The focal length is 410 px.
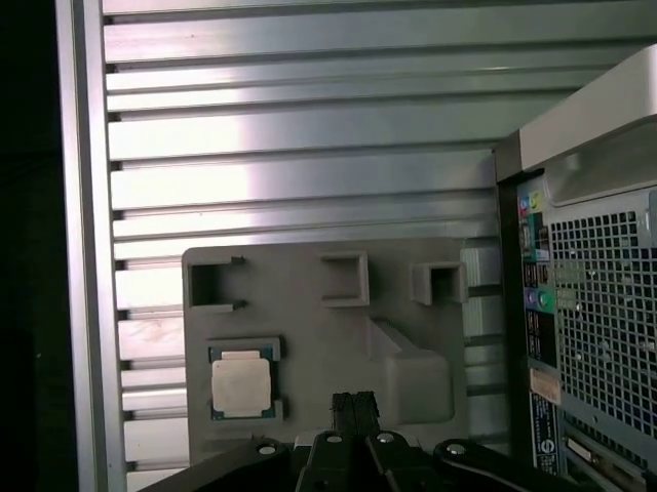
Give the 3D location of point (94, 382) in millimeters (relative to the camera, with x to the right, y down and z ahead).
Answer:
(-184, 104, 319)

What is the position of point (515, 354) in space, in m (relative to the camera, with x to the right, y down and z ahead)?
(0.144, 0.079, 0.310)

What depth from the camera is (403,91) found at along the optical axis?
1.078 feet

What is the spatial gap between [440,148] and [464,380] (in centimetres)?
18.7

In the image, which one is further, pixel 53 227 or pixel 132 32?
pixel 53 227

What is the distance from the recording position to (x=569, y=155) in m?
0.232

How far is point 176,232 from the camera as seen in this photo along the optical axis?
1.062 ft

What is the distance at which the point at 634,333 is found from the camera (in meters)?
0.201

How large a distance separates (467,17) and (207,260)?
284mm

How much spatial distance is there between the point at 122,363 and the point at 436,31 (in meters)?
0.369

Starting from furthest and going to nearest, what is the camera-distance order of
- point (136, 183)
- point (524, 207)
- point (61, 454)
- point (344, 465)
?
point (61, 454) → point (136, 183) → point (524, 207) → point (344, 465)

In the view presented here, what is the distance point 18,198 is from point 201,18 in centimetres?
113.1

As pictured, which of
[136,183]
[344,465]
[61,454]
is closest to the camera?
[344,465]

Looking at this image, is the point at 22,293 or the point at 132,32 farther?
the point at 22,293

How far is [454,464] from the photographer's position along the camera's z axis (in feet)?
0.334

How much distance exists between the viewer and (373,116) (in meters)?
0.327

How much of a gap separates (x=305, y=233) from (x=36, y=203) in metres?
1.164

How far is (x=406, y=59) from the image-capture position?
1.080 ft

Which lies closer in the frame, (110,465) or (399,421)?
(399,421)

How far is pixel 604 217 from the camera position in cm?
21.9

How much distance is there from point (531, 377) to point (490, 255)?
0.097 meters

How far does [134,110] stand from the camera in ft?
1.068

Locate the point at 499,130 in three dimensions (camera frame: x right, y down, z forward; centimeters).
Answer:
(14.0, -9.8, 32.9)
